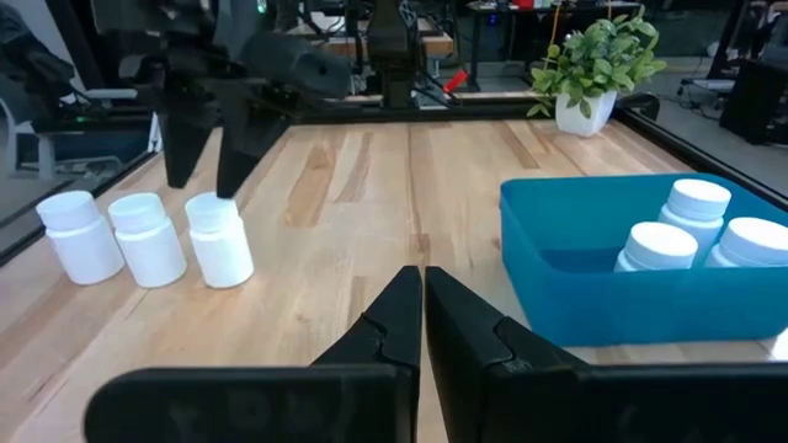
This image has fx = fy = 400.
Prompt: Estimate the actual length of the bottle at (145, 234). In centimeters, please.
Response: 7.7 cm.

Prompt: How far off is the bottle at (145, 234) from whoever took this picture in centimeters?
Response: 30.7 cm.

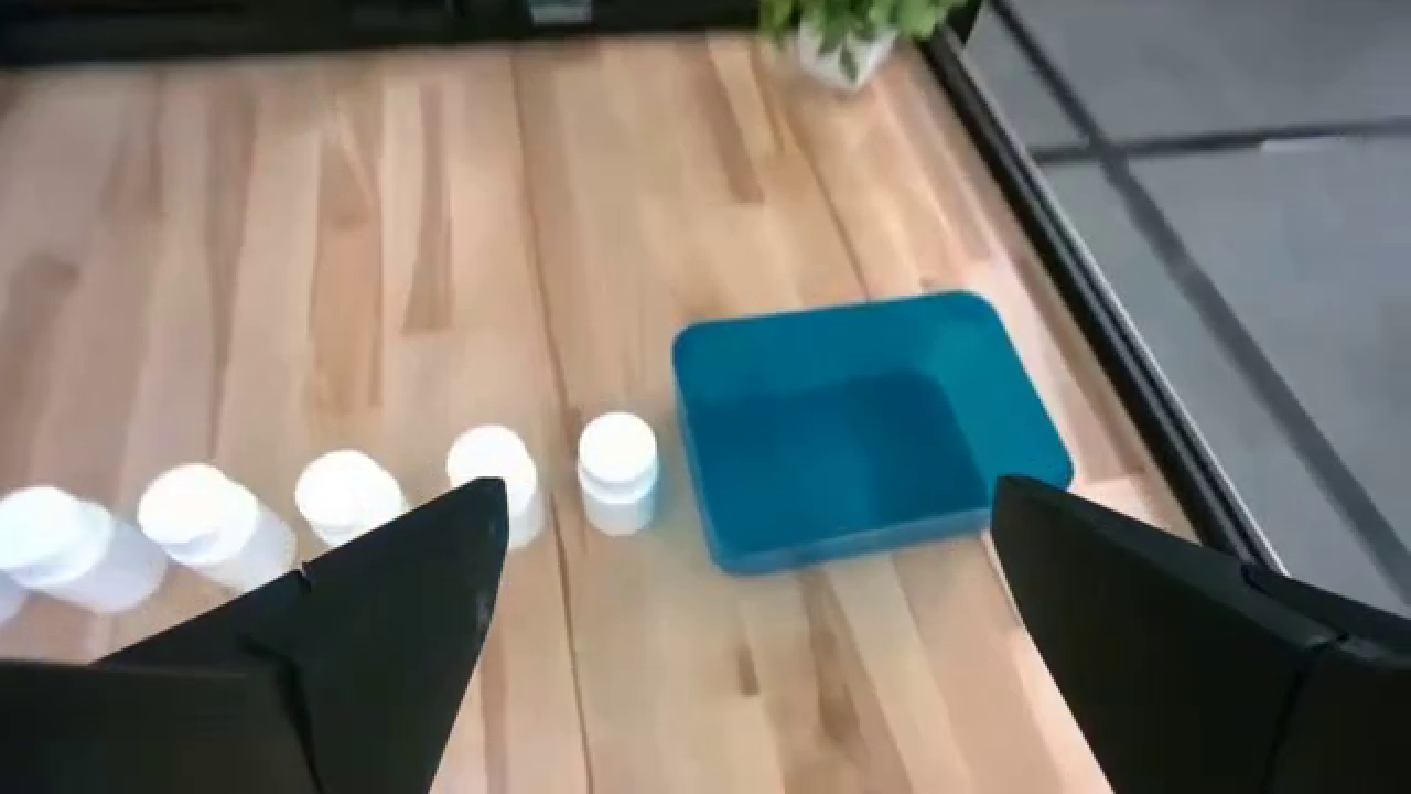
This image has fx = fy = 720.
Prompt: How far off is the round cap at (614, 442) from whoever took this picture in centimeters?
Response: 34.0 cm.

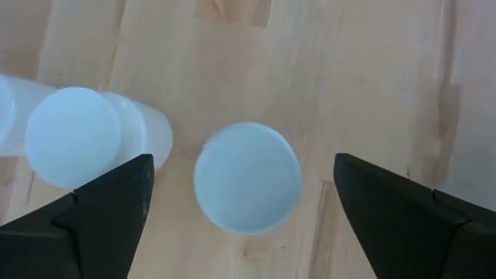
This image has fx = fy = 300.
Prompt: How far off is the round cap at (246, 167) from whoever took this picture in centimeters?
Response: 9.9 cm.

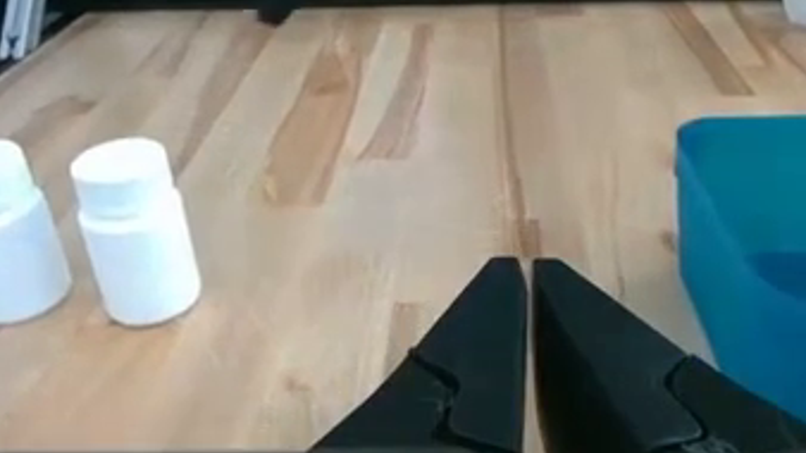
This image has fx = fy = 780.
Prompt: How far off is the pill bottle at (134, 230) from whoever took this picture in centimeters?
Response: 30.6 cm.

